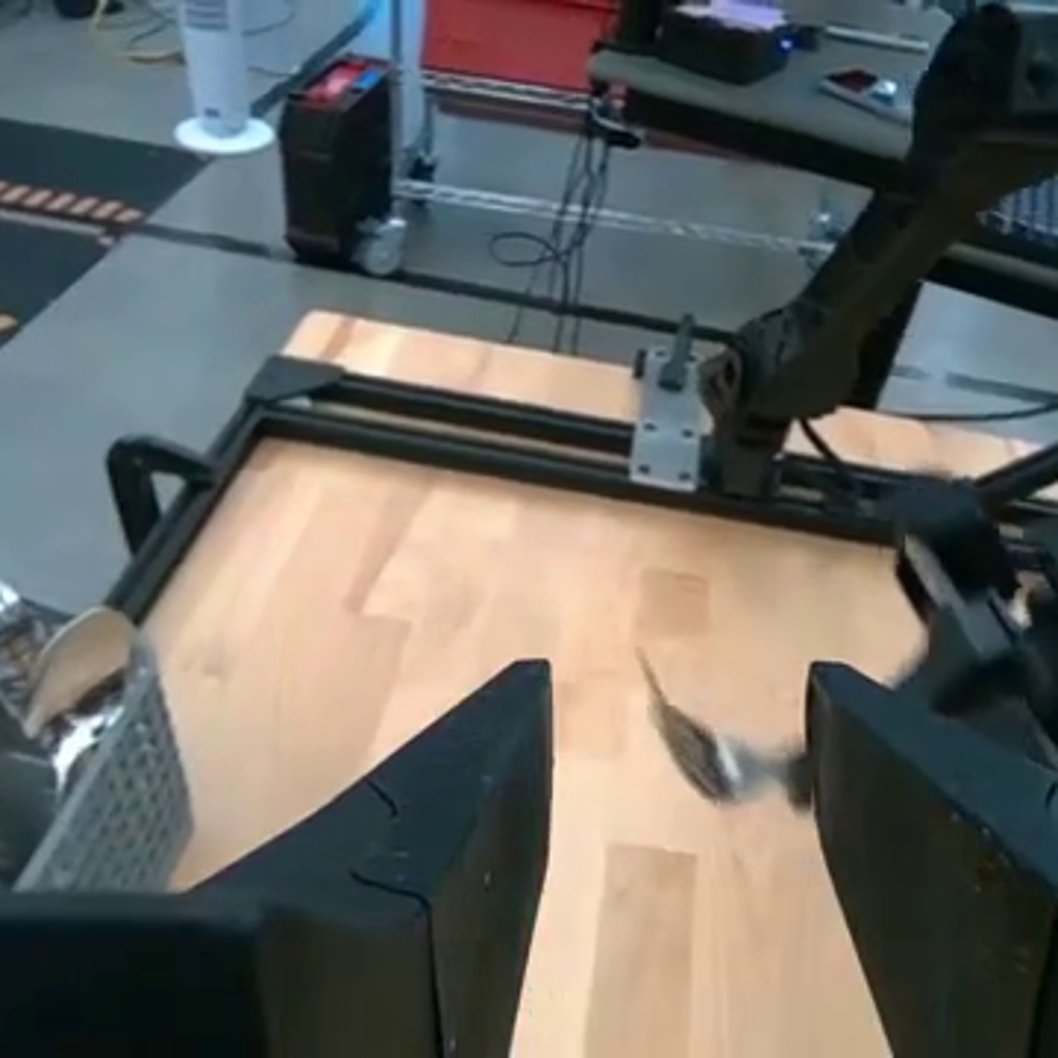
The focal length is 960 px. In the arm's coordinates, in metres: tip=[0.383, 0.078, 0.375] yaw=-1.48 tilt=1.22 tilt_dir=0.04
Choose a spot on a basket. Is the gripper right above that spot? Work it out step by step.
Basket: at (119, 833)
Where the gripper would land: below the image
Offset right in the image ≈ -0.186 m
Offset up in the image ≈ 0.155 m
Image right, in the arm's axes = (cos(yaw), sin(yaw)) = (cos(-1.48), sin(-1.48)) = (0.091, -0.996)
Image up, in the arm's axes = (-sin(yaw), cos(yaw)) = (0.996, 0.091)
Move = offset right × image right + offset up × image up = -0.186 × (0.091, -0.996) + 0.155 × (0.996, 0.091) = (0.137, 0.199) m
Target = tip + move = (0.383, 0.078) + (0.137, 0.199) = (0.520, 0.277) m
Length of the move = √(0.137² + 0.199²) = 0.242 m
Lined up (within 0.02 m)? 0.242 ≥ 0.02, so no
